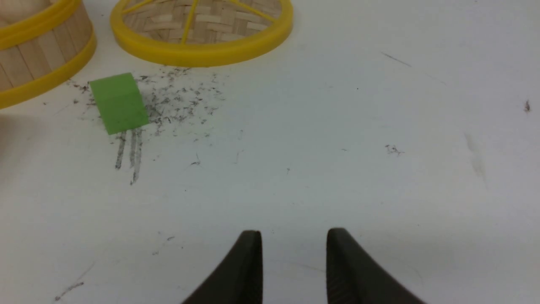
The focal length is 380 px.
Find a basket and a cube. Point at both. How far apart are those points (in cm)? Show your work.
Basket: at (47, 42), depth ≈ 35.7 cm
Cube: at (115, 89), depth ≈ 31.5 cm
Gap in the image plane ≈ 9.5 cm
Depth gap = 35.7 - 31.5 = 4.2 cm
Total distance = √(gap in the image plane² + depth gap²) = √(9.5² + 4.2²) = 10.4 cm
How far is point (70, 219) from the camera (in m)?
0.26
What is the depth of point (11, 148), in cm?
31.3
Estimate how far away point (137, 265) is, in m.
0.24
